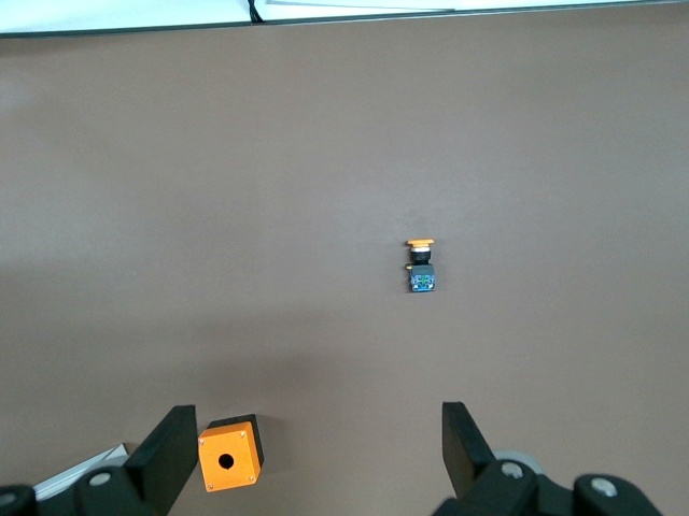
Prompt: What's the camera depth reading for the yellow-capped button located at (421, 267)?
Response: Estimated at 23.9 inches.

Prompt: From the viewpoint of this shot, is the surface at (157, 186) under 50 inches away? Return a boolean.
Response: true

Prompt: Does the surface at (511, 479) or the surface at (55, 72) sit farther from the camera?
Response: I think the surface at (55, 72).

